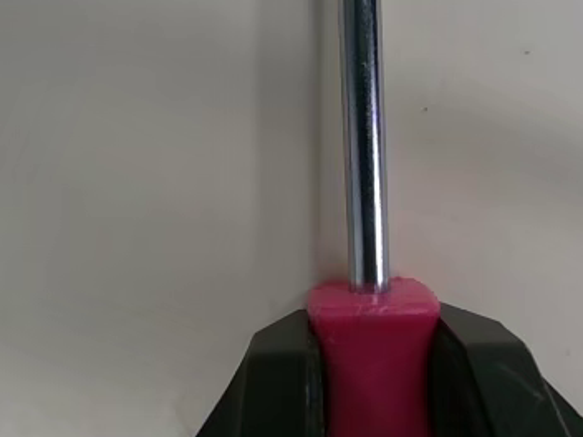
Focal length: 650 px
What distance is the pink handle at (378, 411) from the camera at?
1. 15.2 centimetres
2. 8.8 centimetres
2
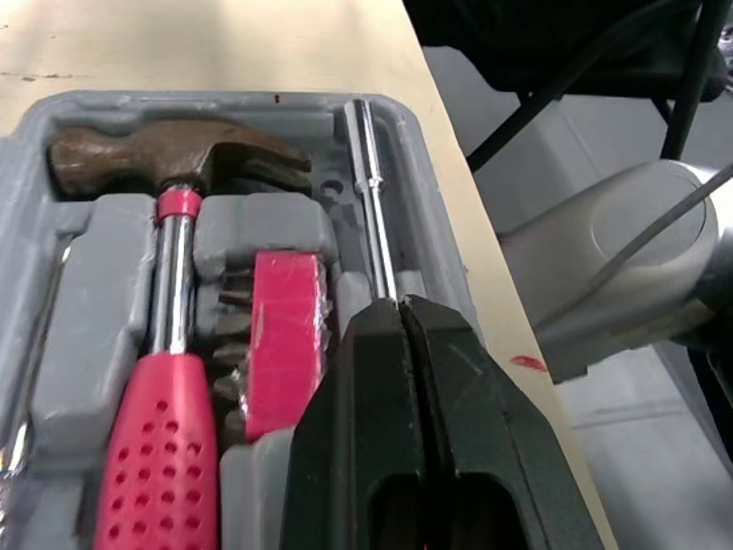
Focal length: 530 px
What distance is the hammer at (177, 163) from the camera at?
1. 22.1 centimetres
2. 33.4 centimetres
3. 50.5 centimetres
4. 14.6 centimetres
4
